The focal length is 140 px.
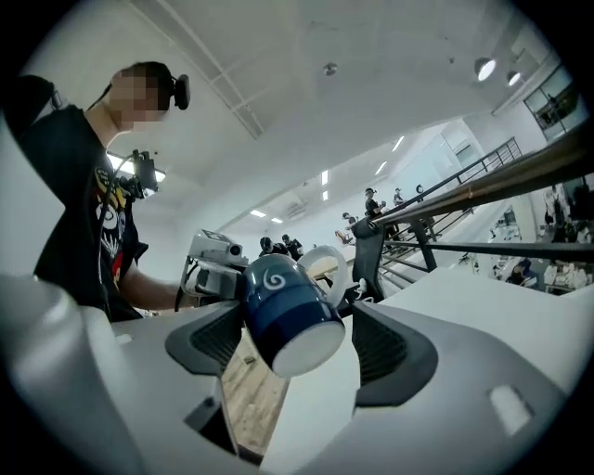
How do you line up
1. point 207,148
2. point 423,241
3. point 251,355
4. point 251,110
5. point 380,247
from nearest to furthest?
point 423,241 → point 380,247 → point 251,355 → point 251,110 → point 207,148

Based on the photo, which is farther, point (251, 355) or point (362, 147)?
point (362, 147)

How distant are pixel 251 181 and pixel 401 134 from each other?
297.3 centimetres

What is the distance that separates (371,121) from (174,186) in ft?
13.67

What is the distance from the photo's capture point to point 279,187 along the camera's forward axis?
2.43m

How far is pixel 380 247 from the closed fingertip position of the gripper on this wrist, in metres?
1.08

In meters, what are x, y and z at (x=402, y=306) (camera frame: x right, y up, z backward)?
(0.338, -0.225, -0.355)

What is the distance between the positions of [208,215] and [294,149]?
7.494ft

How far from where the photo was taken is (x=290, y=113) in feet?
7.21

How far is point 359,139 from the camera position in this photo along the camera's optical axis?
81.56 inches

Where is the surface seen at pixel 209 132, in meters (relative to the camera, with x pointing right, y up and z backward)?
(-1.489, 1.788, -1.860)

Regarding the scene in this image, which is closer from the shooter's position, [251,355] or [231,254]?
[231,254]

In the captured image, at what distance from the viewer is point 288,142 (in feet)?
7.52

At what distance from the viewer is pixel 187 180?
8.114 ft

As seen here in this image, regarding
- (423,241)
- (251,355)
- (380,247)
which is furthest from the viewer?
(251,355)

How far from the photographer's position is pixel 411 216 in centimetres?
63.9

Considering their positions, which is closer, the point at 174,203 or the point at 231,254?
the point at 231,254

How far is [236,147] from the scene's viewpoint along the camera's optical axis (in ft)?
8.19

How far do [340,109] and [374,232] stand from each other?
2.50m

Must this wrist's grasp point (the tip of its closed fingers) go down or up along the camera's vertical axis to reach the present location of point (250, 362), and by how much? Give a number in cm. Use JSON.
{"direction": "down", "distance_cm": 162.4}

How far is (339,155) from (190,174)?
9.802ft

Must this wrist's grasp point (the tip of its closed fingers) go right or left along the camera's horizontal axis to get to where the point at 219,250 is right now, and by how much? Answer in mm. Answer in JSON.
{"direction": "left", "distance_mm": 117}

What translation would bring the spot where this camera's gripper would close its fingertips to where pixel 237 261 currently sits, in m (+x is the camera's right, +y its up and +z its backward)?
(-0.089, 0.012, -0.111)

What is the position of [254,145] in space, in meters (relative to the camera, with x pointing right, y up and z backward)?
(-0.808, 1.788, -2.424)

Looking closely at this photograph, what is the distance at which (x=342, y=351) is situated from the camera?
1.040 feet

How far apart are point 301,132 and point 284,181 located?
985 mm

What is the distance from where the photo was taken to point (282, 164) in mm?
2366
